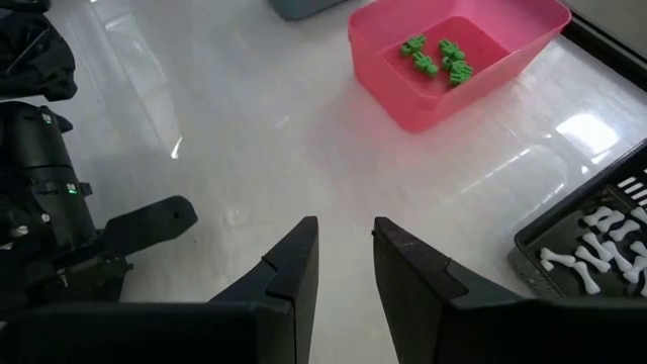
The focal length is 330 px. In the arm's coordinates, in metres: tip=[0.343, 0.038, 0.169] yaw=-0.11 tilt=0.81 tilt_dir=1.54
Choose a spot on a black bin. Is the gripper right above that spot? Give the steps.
Black bin: at (596, 243)
Where the gripper would land: (354, 299)
Error right in the picture ≈ 0.205 m
Error up in the picture ≈ 0.043 m
Picture right, in the arm's axes = (cos(yaw), sin(yaw)) = (cos(-0.11), sin(-0.11)) = (0.994, -0.110)
Picture up, in the arm's axes = (-sin(yaw), cos(yaw)) = (0.110, 0.994)
Move = error right · picture right + error up · picture up = 0.205 · (0.994, -0.110) + 0.043 · (0.110, 0.994) = (0.208, 0.020) m
Goal = tip + move = (0.343, 0.038) + (0.208, 0.020) = (0.551, 0.058) m
Distance to move = √(0.208² + 0.020²) = 0.209 m
Lined up (within 0.02 m)? 0.209 ≥ 0.02, so no
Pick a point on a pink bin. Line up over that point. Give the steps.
Pink bin: at (456, 56)
Where the gripper would land: (354, 299)
Error right in the picture ≈ 0.121 m
Error up in the picture ≈ 0.249 m
Picture right, in the arm's axes = (cos(yaw), sin(yaw)) = (cos(-0.11), sin(-0.11)) = (0.994, -0.110)
Picture up, in the arm's axes = (-sin(yaw), cos(yaw)) = (0.110, 0.994)
Move = error right · picture right + error up · picture up = 0.121 · (0.994, -0.110) + 0.249 · (0.110, 0.994) = (0.148, 0.234) m
Goal = tip + move = (0.343, 0.038) + (0.148, 0.234) = (0.491, 0.272) m
Distance to move = √(0.148² + 0.234²) = 0.277 m
Already lined up (within 0.02 m)? 0.277 ≥ 0.02, so no
